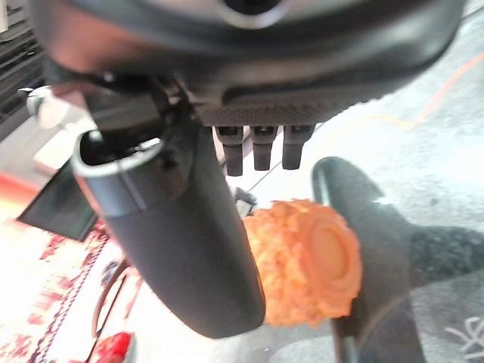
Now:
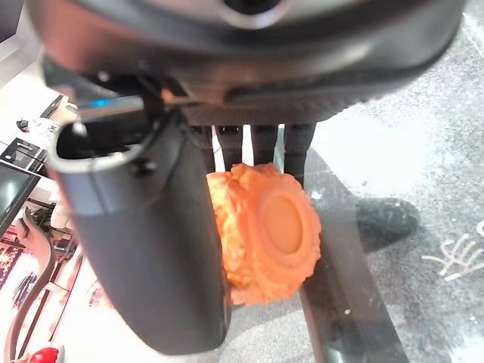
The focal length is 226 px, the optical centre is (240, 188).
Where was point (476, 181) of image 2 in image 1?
out of view
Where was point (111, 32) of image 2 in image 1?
on the gripper
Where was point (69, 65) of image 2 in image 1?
on the gripper
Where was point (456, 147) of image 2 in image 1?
out of view
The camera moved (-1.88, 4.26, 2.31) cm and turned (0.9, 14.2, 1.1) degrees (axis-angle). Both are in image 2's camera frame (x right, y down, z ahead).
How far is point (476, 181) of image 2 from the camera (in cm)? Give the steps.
Same point in image 1: out of view, so can't triangulate
Estimated depth ≈ 10.4 cm
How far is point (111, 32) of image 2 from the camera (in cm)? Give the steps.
Same point in image 1: it moves with the camera, so can't triangulate
Estimated depth ≈ 3.8 cm
